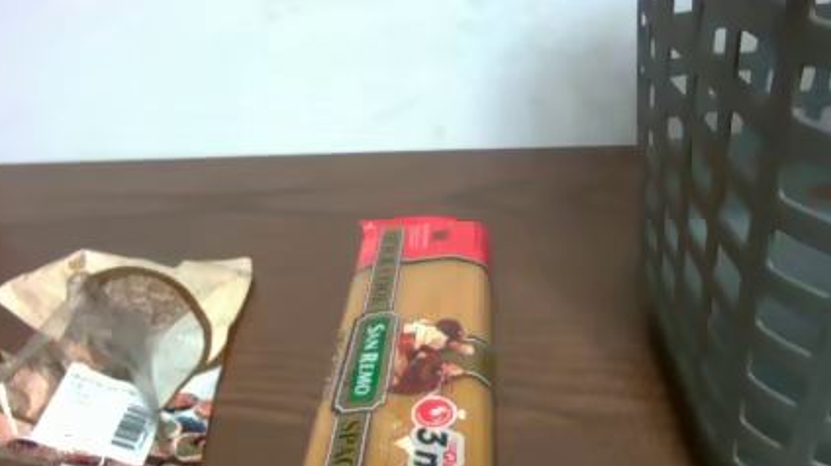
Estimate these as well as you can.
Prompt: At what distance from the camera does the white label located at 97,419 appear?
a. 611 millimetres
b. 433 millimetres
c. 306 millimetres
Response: c.

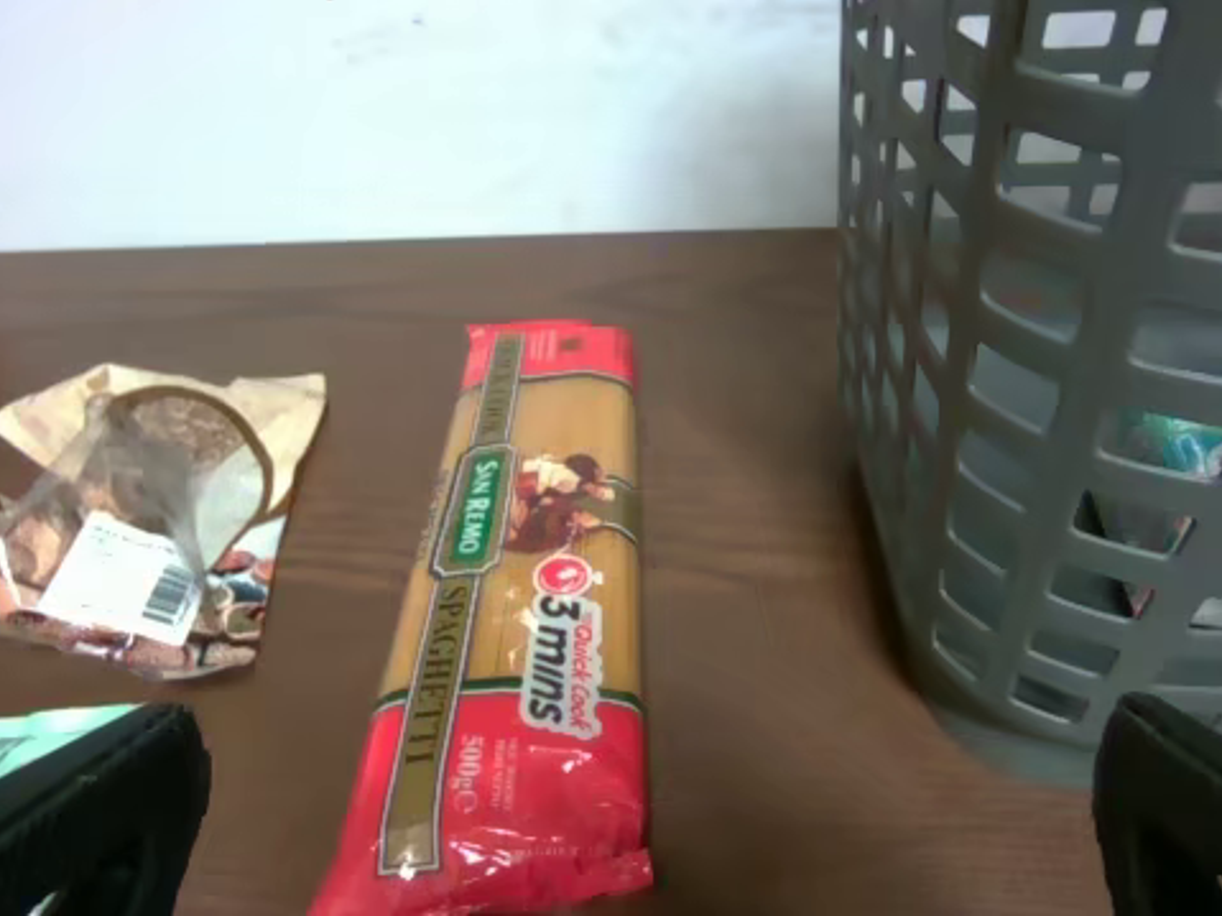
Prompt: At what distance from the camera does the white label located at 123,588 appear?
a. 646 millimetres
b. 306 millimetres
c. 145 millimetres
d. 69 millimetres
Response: b.

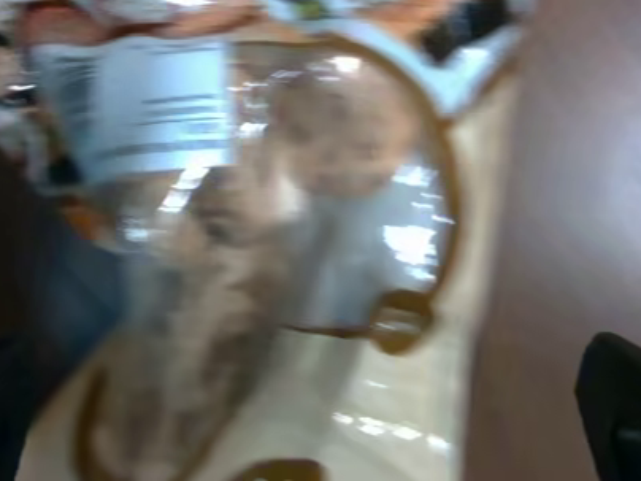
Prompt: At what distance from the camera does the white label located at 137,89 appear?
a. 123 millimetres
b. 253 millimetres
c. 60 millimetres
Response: a.

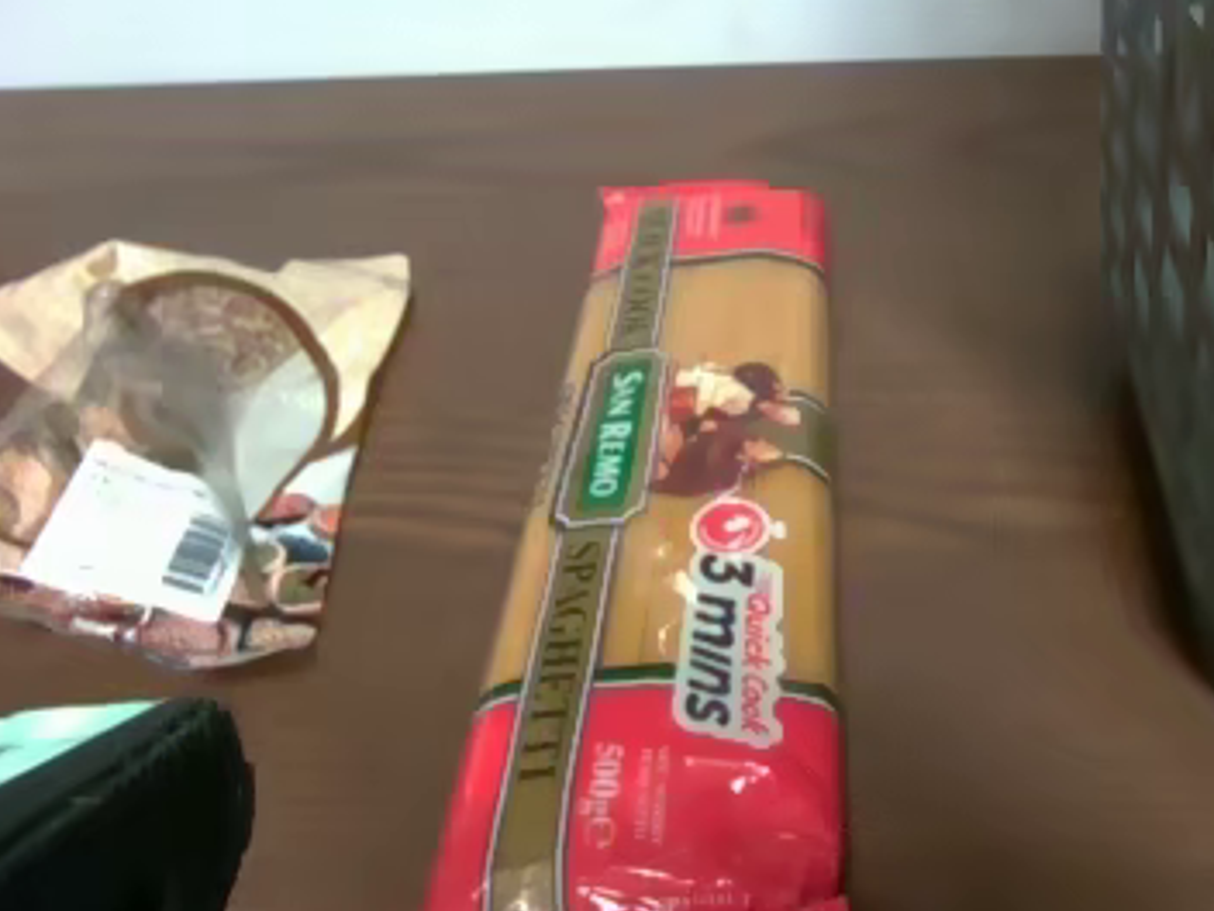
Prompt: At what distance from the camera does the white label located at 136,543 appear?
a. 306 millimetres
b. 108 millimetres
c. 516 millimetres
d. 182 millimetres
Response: a.

